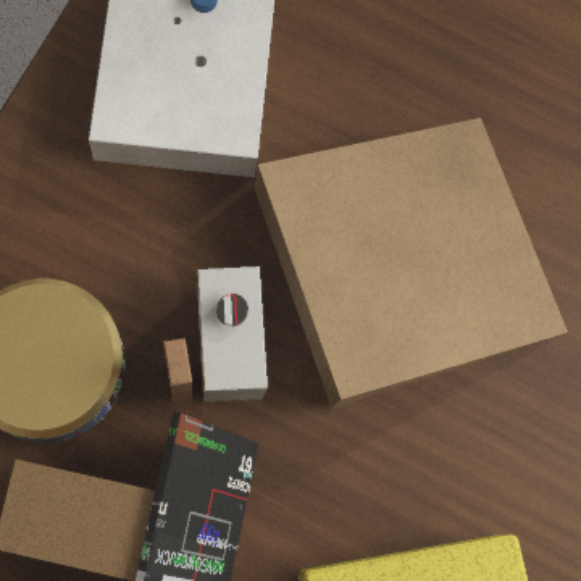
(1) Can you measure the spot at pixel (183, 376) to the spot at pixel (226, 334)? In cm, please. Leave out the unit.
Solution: 4.3
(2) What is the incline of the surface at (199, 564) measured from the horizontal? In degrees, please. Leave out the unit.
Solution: 56
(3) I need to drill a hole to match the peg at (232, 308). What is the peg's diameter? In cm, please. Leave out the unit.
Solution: 1.6
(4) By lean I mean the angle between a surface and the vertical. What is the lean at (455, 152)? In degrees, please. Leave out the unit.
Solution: 74
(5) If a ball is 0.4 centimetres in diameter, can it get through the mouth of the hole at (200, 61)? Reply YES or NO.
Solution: YES
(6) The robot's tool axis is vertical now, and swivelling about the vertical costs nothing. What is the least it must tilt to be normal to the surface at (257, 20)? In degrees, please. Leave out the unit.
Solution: 0
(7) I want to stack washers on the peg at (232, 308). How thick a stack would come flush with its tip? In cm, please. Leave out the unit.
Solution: 0.7
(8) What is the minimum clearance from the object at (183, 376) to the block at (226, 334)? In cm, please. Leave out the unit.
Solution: 0.6
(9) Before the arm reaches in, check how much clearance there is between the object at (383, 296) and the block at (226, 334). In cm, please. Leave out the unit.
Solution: 1.8
